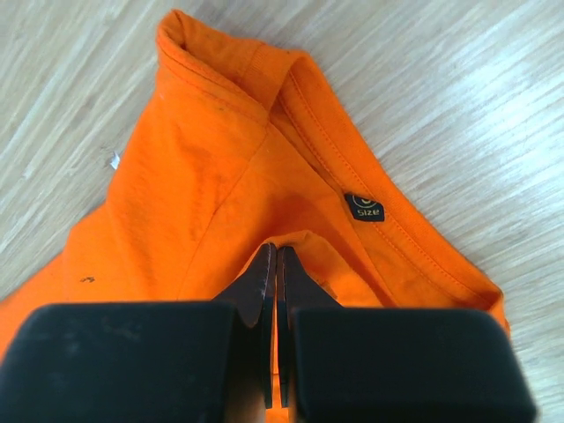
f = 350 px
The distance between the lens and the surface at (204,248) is 20.3 centimetres.
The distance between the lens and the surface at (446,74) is 14.6 centimetres.
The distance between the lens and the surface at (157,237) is 20.5 centimetres.
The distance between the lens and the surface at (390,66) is 15.0 centimetres.
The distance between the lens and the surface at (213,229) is 19.8 centimetres.
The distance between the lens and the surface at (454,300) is 17.8 centimetres.
